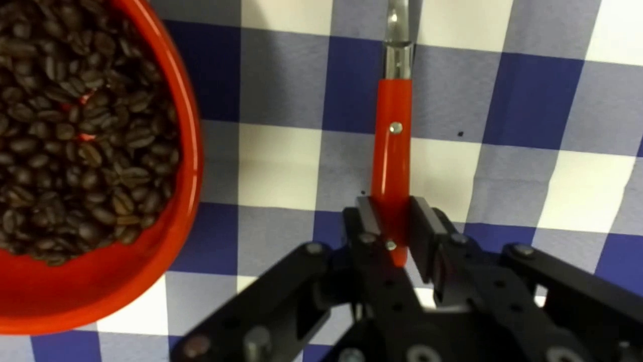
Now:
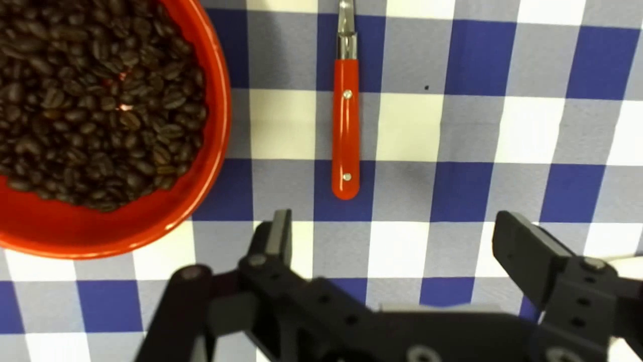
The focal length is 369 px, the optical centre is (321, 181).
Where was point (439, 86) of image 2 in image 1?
[476, 133]
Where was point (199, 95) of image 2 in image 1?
[172, 134]
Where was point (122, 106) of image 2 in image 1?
[83, 135]
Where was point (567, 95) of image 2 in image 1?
[639, 153]
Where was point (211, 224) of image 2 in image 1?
[187, 276]
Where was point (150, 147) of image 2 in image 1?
[112, 190]
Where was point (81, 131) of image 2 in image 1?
[30, 165]
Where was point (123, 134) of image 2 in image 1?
[81, 170]
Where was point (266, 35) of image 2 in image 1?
[263, 59]
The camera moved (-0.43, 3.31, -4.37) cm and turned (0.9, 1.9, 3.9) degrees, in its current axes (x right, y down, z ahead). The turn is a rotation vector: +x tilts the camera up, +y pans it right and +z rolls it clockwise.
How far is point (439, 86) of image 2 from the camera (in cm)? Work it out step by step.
Same point in image 1: (476, 133)
Lens distortion: small
Corrected for the turn = (476, 133) rotated by (-0.9, -1.9, -3.9) degrees = (458, 130)
Shift in y = 130 - 86 = 44 px
Pixels from centre = 130 - 181 = -51 px
Depth = (focal length · move down - pixels from centre · move ahead) / shift = (369 · 3.31 - (-51) · (-4.37)) / 44 = (1221.39 - 222.87) / 44 = 998.52 / 44 = 22.7 cm
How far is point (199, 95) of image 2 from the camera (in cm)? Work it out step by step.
Same point in image 1: (172, 134)
Lens distortion: small
Corrected for the turn = (172, 134) rotated by (-0.9, -1.9, -3.9) degrees = (155, 150)
Shift in y = 150 - 95 = 55 px
Pixels from centre = 150 - 181 = -31 px
Depth = (focal length · move down - pixels from centre · move ahead) / shift = (369 · 3.31 - (-31) · (-4.37)) / 55 = (1221.39 - 135.47) / 55 = 1085.92 / 55 = 19.7 cm
